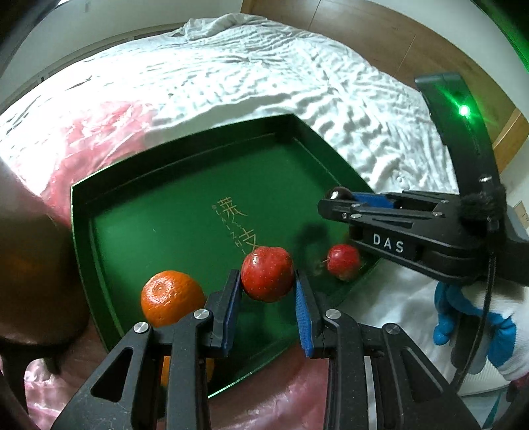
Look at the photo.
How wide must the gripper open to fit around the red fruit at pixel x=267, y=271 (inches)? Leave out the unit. 1.1
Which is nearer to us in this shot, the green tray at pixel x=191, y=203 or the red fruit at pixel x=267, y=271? red fruit
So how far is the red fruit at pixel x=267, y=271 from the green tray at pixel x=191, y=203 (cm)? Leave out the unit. 12.2
